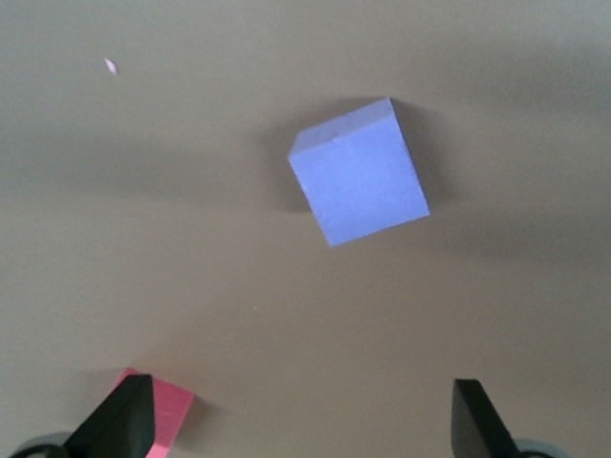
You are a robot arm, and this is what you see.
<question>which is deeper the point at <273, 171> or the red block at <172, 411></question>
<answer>red block at <172, 411></answer>
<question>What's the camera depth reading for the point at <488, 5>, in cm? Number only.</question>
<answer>29</answer>
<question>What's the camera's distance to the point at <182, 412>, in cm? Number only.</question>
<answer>42</answer>
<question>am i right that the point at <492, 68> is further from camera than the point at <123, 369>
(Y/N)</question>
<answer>N</answer>
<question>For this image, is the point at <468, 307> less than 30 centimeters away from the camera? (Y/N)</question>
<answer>N</answer>
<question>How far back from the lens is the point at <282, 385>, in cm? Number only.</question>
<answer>42</answer>
